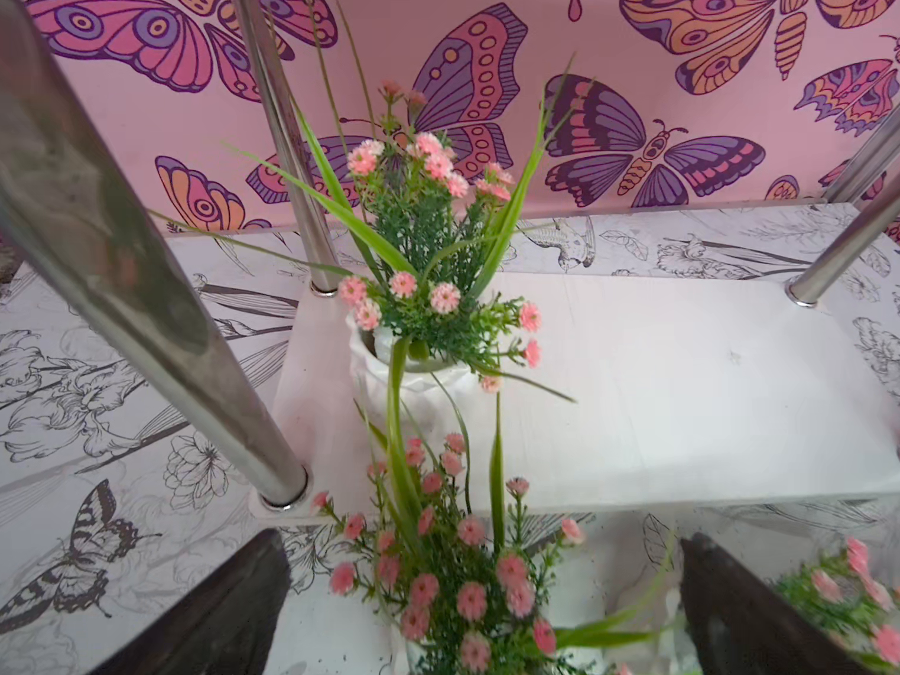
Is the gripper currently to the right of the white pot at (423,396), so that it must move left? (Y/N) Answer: Y
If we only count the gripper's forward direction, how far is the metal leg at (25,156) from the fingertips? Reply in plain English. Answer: 2.8 cm forward.
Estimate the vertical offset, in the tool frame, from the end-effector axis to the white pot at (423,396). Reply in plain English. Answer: The up/down move of the end effector in its own frame that lines it up with the white pot at (423,396) is 4.3 cm down.
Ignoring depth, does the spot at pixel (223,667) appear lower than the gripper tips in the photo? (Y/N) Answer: Y.
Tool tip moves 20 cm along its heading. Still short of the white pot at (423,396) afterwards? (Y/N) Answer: N
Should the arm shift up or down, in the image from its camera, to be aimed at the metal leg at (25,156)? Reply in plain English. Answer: It has to go up to point at the metal leg at (25,156).
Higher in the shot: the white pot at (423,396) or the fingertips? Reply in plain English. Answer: The white pot at (423,396) is higher in the shot.
